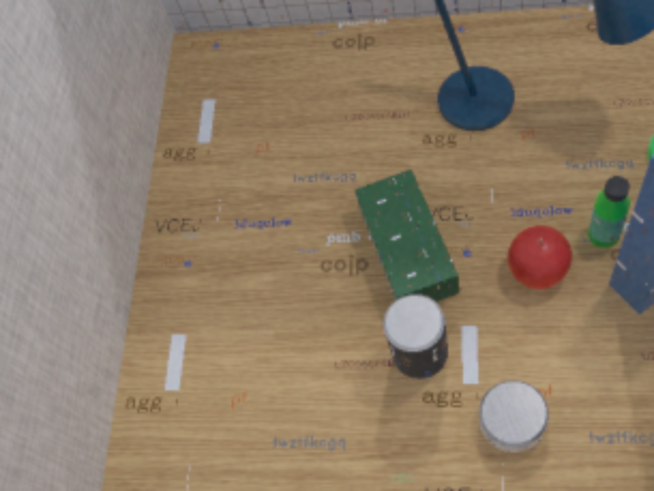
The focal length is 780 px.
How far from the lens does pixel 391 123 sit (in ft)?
3.94

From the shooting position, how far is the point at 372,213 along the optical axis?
1.06 meters

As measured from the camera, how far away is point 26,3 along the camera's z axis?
932mm

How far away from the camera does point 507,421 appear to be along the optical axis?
916 mm

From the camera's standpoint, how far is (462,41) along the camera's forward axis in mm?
1250

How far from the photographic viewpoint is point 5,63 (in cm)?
88.1

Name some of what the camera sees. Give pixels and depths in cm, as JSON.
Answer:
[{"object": "box", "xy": [408, 239], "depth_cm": 103.6}, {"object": "bottle", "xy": [610, 213], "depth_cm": 96.4}, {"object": "can", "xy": [417, 335], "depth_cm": 91.1}]

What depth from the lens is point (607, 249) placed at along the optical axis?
3.397ft
